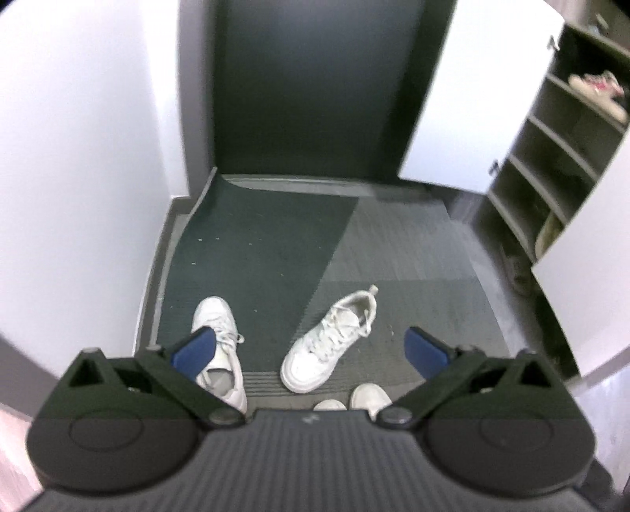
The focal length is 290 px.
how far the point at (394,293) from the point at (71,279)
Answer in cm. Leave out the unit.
76.8
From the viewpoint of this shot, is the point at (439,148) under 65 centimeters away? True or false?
False.
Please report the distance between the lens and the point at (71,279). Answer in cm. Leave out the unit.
31.0
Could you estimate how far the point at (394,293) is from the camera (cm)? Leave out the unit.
81.1
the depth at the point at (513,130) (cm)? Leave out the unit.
74.5
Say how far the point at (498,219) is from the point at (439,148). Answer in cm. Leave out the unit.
49.7
